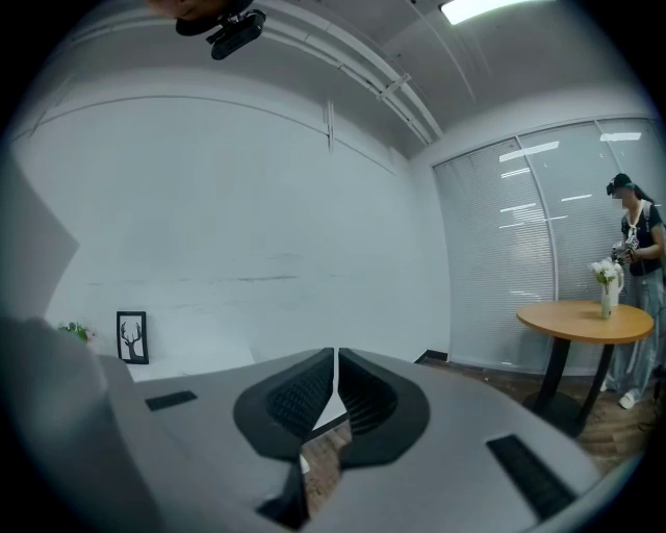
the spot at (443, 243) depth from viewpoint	1608 millimeters
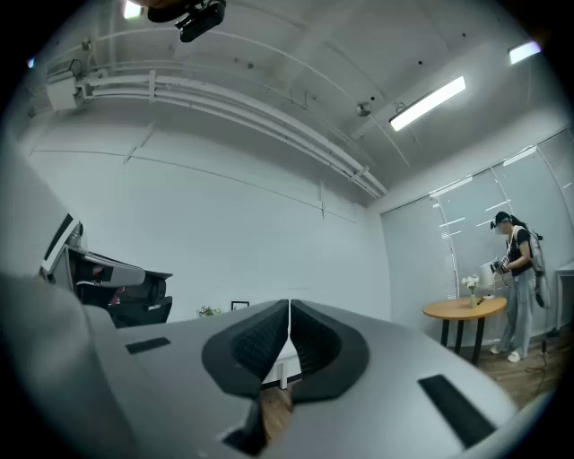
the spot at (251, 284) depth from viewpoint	1207 millimeters
